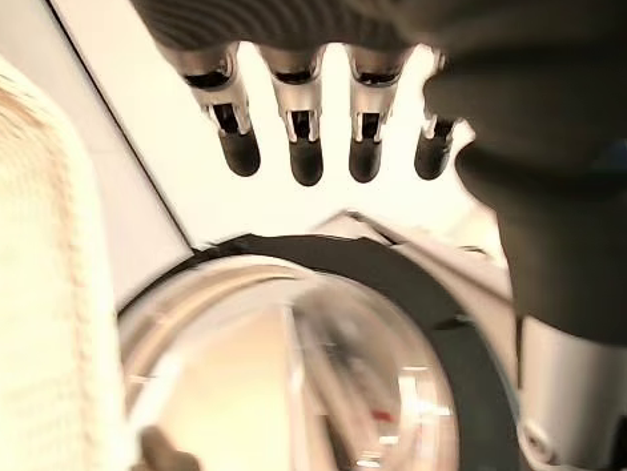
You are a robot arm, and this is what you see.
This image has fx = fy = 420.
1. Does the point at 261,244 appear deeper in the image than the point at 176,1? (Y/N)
Y.
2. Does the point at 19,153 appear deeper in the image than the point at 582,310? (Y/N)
Y.
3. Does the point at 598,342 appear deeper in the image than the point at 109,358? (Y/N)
N.
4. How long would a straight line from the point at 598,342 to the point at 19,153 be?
Around 36.6 cm.
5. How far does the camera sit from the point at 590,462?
Around 7.3 cm.
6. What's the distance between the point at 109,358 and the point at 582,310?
Around 27.8 cm.
